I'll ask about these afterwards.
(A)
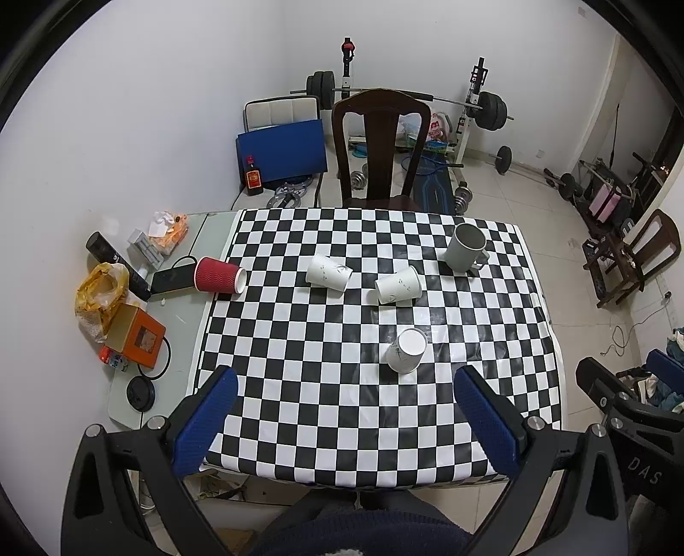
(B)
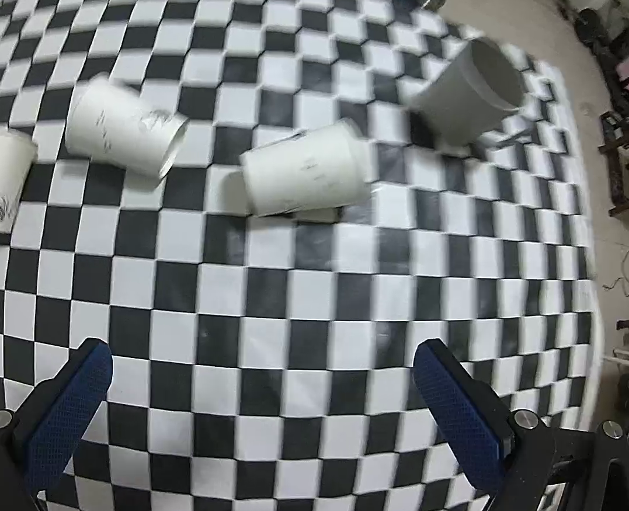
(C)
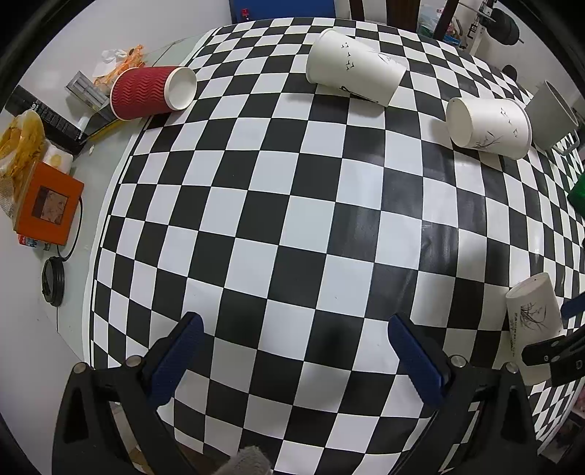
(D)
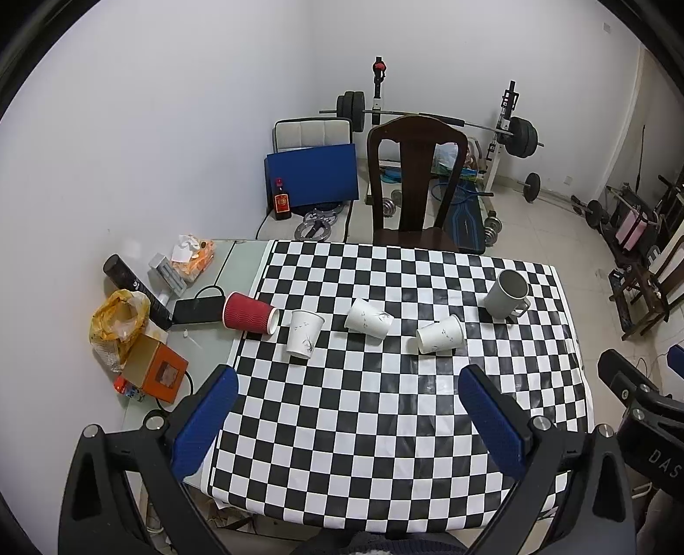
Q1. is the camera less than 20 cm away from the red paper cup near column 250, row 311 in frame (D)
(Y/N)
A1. N

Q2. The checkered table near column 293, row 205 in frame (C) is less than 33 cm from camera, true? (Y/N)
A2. Y

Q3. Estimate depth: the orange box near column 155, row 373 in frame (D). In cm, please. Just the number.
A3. 43.7

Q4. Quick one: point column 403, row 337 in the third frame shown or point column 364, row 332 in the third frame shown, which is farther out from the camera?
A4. point column 364, row 332 in the third frame shown

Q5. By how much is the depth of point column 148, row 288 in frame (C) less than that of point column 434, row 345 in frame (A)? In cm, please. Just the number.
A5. 34.6

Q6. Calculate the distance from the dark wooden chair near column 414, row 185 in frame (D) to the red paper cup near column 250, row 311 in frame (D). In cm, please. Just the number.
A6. 88.5

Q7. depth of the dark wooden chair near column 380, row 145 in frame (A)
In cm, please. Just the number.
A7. 103.2

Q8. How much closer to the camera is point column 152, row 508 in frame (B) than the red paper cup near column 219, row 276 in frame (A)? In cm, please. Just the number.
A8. 30.2

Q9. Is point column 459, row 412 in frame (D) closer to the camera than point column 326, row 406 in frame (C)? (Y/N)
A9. N

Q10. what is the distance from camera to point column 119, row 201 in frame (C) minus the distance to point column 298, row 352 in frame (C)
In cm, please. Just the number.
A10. 5.6

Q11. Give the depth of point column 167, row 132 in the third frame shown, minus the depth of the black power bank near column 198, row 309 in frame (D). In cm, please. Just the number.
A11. -38.9

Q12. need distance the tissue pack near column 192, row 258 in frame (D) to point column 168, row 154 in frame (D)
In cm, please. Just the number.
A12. 31.9

